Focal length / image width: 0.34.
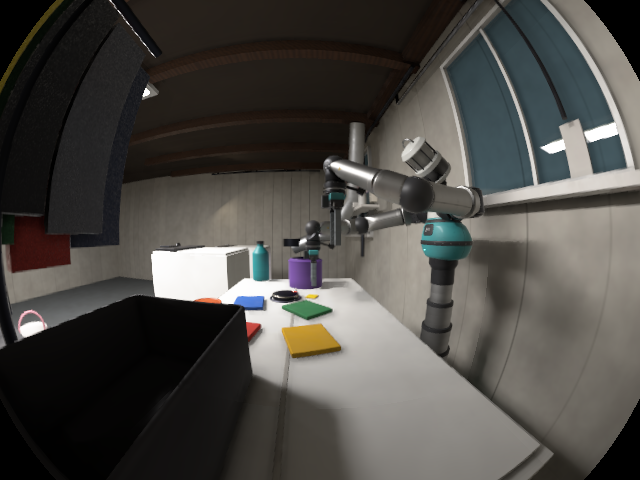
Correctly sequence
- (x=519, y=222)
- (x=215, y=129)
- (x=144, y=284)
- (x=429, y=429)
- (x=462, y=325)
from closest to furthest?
(x=429, y=429) → (x=519, y=222) → (x=462, y=325) → (x=215, y=129) → (x=144, y=284)

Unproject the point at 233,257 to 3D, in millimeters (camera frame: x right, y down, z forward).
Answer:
(-685, 139, 1608)

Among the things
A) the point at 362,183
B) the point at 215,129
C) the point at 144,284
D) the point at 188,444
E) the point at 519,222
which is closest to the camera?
the point at 188,444

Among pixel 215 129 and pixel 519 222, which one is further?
pixel 215 129

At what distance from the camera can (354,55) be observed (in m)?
1.20

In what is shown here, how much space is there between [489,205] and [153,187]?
6.29 metres

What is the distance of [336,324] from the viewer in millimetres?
627

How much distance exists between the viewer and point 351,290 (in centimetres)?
103.8

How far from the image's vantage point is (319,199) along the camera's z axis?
4.62 m

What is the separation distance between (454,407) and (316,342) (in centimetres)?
34.4

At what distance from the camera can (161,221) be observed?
4.33 m

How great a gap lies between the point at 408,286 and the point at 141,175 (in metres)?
5.95

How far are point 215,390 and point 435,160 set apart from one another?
881 millimetres

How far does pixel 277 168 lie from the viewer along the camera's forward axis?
421.1 centimetres

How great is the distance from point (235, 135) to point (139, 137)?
150.8 centimetres

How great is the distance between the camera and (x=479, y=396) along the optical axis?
0.745 feet

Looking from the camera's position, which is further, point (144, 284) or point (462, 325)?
point (144, 284)

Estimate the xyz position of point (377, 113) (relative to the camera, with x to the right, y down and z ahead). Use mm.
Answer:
(665, -1462, 2132)

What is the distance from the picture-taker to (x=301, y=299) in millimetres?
892

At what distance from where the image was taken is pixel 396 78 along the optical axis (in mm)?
1462

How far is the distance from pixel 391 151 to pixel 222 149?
2679 millimetres

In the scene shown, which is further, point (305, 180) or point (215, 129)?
point (305, 180)

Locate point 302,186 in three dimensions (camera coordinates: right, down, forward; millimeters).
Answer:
(-382, -1167, 4587)
